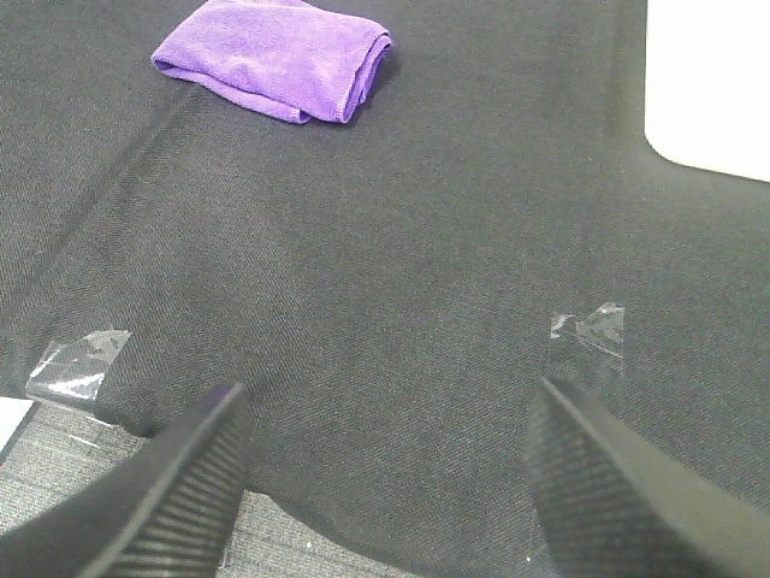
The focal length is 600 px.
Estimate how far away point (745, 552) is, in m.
0.062
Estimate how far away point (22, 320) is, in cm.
37.7
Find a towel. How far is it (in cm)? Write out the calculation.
Location: (279, 57)
Edge pixels: (177, 27), (372, 83)
Apparent size = sqrt((372 - 177)^2 + (83 - 27)^2) = 203 px
Real size: about 17.5 cm
Depth = focal length * real size / apparent size = 600 * 17.5 / 203 = 51.7 cm
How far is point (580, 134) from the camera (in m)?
0.480
